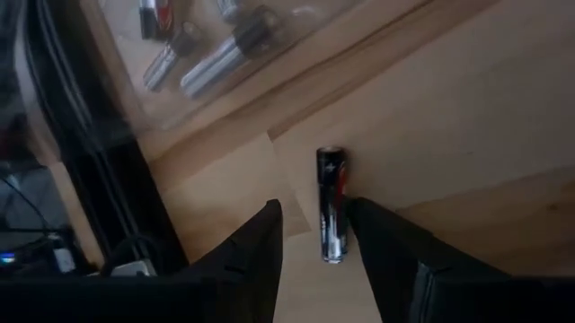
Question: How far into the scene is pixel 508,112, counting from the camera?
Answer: 72 mm

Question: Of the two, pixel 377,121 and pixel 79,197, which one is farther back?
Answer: pixel 79,197

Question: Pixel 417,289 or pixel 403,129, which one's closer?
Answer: pixel 417,289

